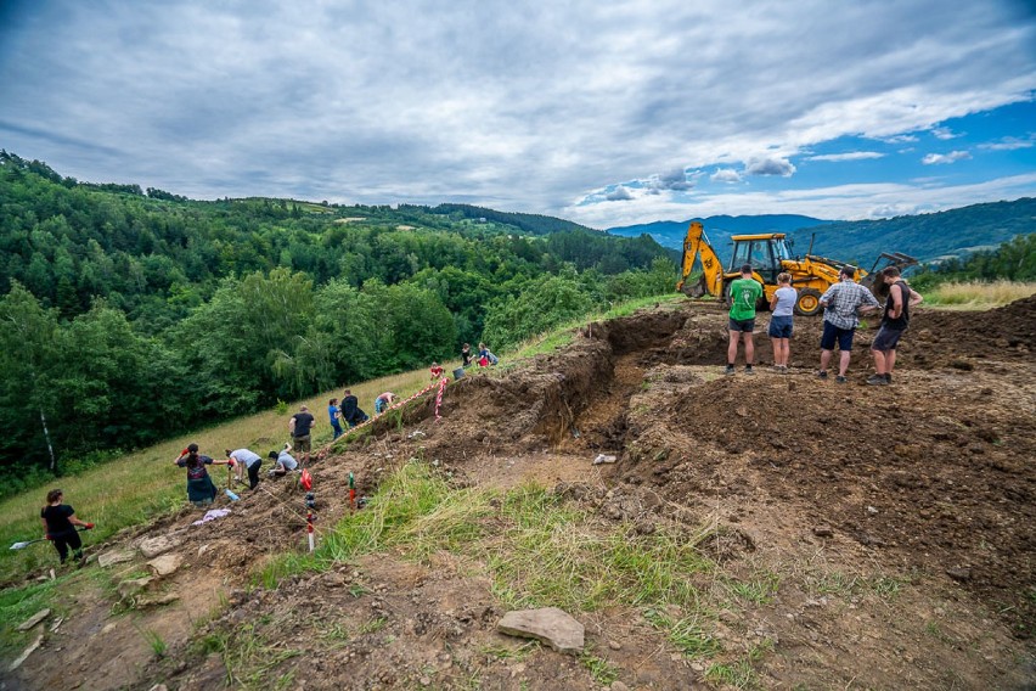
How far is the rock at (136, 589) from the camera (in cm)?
376.0
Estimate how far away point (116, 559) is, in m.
4.629
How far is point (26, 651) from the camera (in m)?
3.379
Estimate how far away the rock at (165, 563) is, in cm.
400.0
